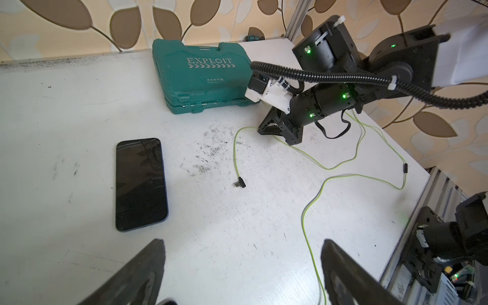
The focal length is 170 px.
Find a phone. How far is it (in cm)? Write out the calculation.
Pixel: (141, 201)
Edges: (134, 140), (142, 226)
Size in pixels = sqrt((142 - 134)**2 + (226 - 140)**2) = 86 px
Actual size ~ 14.5 cm
Depth = focal length * actual size / size in pixels = 170 * 14.5 / 86 = 28.7 cm
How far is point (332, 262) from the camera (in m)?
0.083
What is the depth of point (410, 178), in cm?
49.3
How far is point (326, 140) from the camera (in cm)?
47.3
